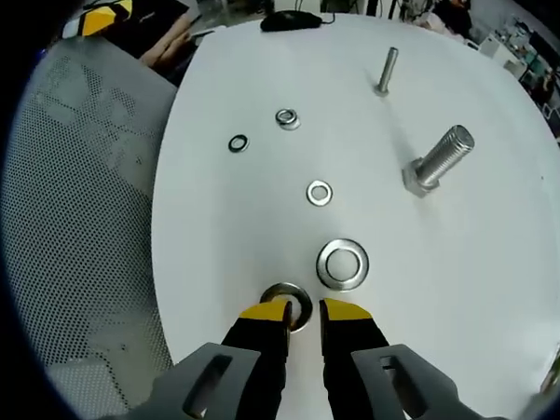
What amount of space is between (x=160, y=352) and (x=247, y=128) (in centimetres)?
23.7

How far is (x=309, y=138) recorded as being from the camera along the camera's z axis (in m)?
0.159

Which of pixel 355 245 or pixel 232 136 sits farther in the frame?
pixel 232 136

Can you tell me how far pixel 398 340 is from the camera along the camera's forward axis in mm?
101

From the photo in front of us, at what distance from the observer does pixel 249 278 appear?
0.131 m

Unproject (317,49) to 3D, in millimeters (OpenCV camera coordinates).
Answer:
(47, -229, 208)

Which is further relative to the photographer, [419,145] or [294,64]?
[294,64]

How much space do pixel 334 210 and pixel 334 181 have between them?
24 millimetres

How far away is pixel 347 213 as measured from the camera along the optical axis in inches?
5.33

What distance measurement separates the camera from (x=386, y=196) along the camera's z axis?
0.442 ft

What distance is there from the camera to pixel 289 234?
0.137 metres

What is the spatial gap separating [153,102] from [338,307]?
11.57 inches

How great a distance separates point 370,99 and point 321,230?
0.149 metres

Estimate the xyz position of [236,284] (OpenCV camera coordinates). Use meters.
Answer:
(-0.032, 0.053, 0.131)

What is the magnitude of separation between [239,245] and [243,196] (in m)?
0.038

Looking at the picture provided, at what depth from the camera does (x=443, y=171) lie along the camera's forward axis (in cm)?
9.9

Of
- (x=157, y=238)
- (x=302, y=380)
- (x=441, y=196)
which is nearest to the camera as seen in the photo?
(x=302, y=380)

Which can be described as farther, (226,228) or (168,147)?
(168,147)

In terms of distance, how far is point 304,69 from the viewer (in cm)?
19.3

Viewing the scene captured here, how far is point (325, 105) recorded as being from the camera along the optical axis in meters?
0.169

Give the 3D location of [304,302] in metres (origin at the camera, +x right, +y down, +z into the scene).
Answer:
(0.015, 0.062, 0.121)

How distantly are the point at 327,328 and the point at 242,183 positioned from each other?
11.9 cm

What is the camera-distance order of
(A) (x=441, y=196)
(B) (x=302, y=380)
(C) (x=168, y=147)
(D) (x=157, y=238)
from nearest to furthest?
(B) (x=302, y=380) < (A) (x=441, y=196) < (D) (x=157, y=238) < (C) (x=168, y=147)
